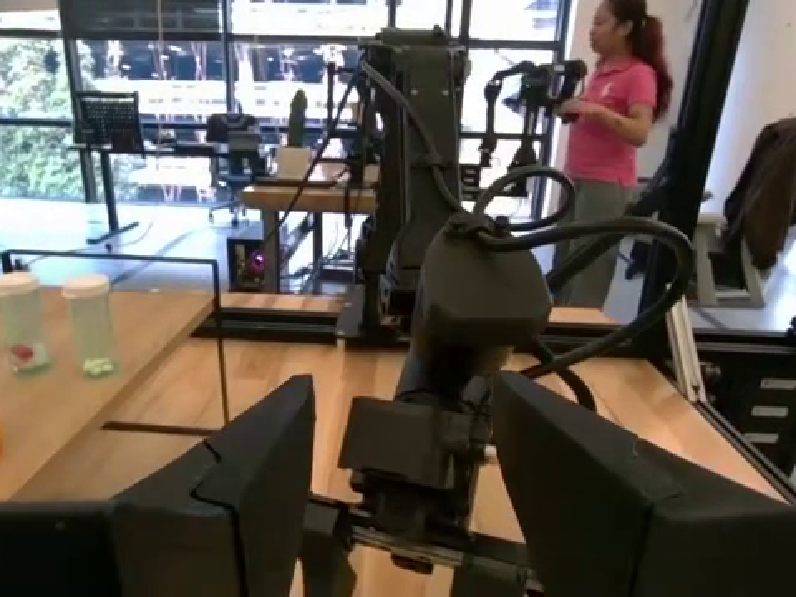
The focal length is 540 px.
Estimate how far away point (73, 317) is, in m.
0.327
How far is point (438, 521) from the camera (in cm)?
25.9
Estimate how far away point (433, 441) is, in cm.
22.6
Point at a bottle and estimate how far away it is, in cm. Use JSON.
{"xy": [12, 287], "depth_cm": 32.0}
